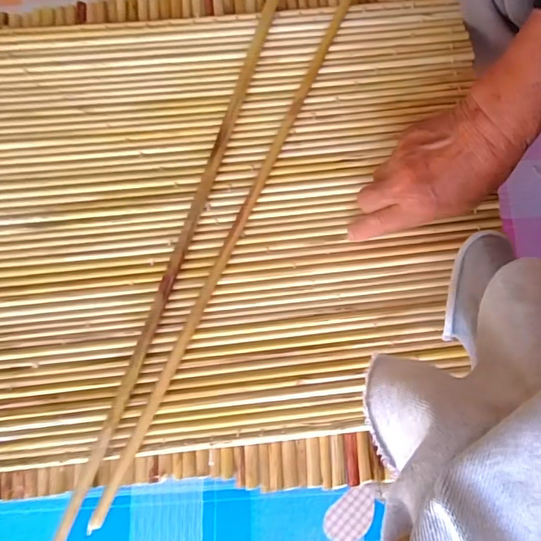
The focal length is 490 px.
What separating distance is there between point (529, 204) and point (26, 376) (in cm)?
59.4

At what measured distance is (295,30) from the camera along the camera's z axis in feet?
1.477

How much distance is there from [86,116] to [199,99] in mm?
97

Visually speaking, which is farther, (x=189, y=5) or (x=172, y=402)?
(x=189, y=5)

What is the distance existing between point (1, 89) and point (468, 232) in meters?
0.420

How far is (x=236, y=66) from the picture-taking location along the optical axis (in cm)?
45.3

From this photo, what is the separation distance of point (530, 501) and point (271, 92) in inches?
15.07

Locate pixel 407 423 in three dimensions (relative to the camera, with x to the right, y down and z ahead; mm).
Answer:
(67, 73, 230)

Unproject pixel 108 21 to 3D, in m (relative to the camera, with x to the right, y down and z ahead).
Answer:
(-0.141, -0.232, 0.493)

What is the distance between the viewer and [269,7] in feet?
1.486

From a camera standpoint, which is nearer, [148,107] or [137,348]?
[137,348]

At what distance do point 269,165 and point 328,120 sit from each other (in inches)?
2.56

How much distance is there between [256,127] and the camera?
17.30 inches

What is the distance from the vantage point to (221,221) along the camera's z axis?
43.0 centimetres

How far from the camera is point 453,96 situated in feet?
1.335

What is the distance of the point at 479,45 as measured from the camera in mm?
420

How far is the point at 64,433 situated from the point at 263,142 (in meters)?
0.275

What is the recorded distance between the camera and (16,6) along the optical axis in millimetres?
852

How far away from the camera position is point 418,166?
0.325m

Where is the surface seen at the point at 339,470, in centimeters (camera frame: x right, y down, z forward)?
(5.7, 15.2, 37.8)

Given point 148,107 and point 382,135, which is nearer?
point 382,135
